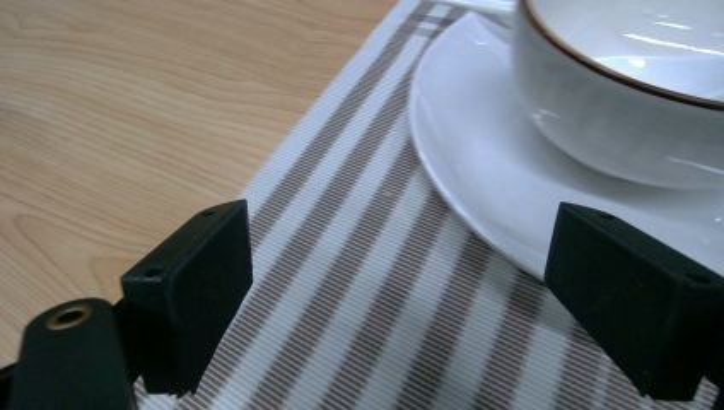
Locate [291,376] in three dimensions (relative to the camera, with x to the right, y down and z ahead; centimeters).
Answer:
(-2.5, 6.2, 13.3)

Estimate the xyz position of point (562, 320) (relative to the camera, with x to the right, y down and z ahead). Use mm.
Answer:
(73, 42, 134)

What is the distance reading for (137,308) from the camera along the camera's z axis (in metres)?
0.06

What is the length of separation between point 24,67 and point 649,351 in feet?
1.24

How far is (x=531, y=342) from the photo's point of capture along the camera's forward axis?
0.13 meters

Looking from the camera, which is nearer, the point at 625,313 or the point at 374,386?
the point at 625,313

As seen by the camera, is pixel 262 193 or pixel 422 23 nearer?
pixel 262 193

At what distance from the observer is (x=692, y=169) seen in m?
0.11

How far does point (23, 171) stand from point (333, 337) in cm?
20.4

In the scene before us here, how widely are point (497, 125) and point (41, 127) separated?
10.54 inches

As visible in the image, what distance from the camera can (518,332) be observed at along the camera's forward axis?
5.26 inches

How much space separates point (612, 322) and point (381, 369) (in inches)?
3.11

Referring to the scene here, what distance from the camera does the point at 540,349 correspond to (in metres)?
0.13

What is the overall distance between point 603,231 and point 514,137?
0.11m

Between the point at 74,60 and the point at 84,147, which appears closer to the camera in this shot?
the point at 84,147

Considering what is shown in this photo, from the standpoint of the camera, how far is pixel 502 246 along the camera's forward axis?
13.2 centimetres

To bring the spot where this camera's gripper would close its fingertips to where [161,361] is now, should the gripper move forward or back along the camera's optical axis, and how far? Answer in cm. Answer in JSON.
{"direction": "back", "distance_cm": 4.6}

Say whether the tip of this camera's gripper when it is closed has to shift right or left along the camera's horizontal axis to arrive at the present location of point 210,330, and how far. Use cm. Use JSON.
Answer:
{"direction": "left", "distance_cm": 4.0}

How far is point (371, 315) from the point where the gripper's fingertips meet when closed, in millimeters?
47

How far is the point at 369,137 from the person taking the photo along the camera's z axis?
0.634 ft

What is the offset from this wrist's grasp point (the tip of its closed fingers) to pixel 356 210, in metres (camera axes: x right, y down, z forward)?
(-0.011, -0.004, 0.057)

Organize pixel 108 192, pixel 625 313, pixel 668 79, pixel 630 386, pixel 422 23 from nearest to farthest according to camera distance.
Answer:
1. pixel 625 313
2. pixel 630 386
3. pixel 668 79
4. pixel 108 192
5. pixel 422 23

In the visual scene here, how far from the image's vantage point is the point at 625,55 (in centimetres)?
16.0

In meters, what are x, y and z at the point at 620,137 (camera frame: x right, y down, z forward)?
(0.080, -0.021, 0.113)

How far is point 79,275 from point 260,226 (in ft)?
0.28

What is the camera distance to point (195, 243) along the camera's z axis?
2.89 inches

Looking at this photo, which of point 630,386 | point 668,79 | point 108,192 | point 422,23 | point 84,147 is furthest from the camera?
point 422,23
